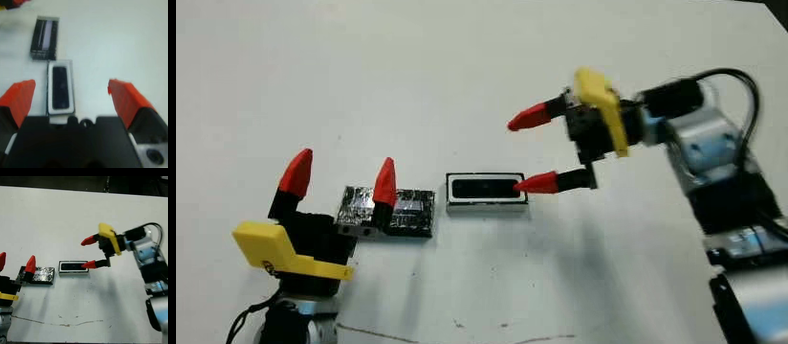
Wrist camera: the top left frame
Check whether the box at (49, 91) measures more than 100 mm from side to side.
no
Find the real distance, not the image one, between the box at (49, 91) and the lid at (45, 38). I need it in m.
0.122
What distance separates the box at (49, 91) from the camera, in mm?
179
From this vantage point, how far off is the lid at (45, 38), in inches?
8.7
